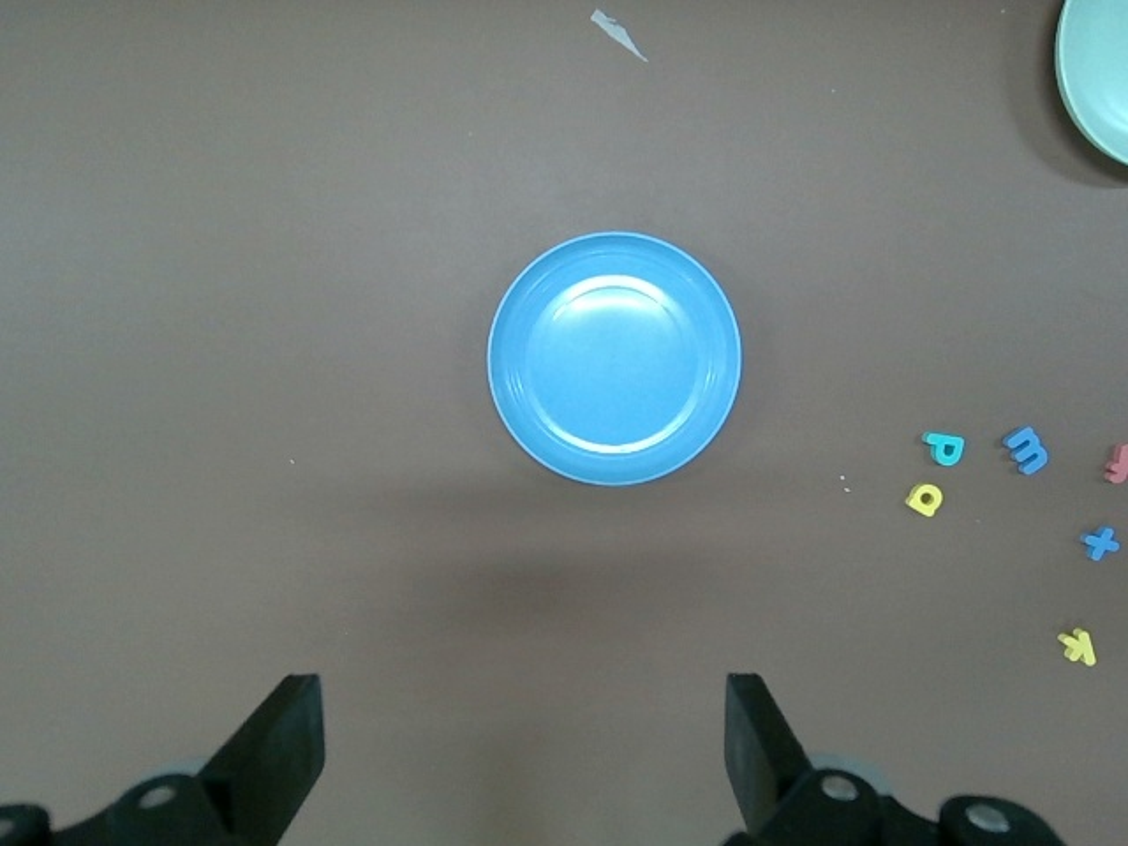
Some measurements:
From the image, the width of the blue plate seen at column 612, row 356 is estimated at 19.6 centimeters.
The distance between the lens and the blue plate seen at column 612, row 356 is 55.1 centimeters.
